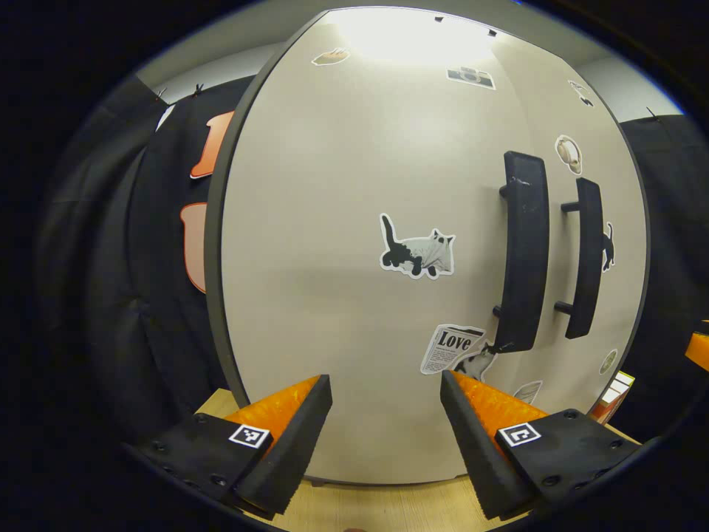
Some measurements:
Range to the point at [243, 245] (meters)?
From where the picture was taken, the point at [243, 245] is about 0.207 m away.
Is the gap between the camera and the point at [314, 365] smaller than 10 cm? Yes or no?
no
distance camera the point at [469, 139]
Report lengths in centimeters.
In this image, the depth of the point at [469, 139] is roughly 18.4 cm.
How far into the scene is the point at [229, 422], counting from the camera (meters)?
In this image, the depth of the point at [229, 422] is roughly 0.073 m.
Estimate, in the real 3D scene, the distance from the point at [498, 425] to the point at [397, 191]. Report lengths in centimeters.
The actual distance between the point at [498, 425] and the point at [397, 191] is close to 20.3 cm.
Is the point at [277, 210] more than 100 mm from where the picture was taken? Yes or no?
yes
